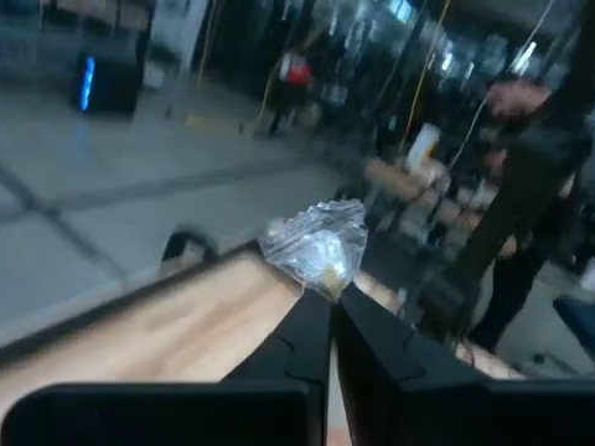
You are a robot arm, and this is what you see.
Q1. The surface at 515,175 is how far from the surface at 53,29? Roughly is fine.
A1. 3.8 m

Q2. The surface at 174,102 is how far from the surface at 160,169? Roughly is fine.
A2. 1.9 m

Q3. The surface at 547,110 is how far from the surface at 350,77? Roughly is fine.
A3. 4.3 m

Q4. Is the surface at 78,72 further away from the camera than the surface at 547,110? True or false?
A4. True

Q5. Let me know the depth of the surface at 53,29. Roughly is fine.
A5. 3.2 m

Q6. I want the depth gap: how far behind the surface at 160,169 is the surface at 174,102? Roughly is fine.
A6. 1.6 m

Q7. what is distance of the surface at 350,77 to the camera
Roughly is fine.
A7. 4.6 m

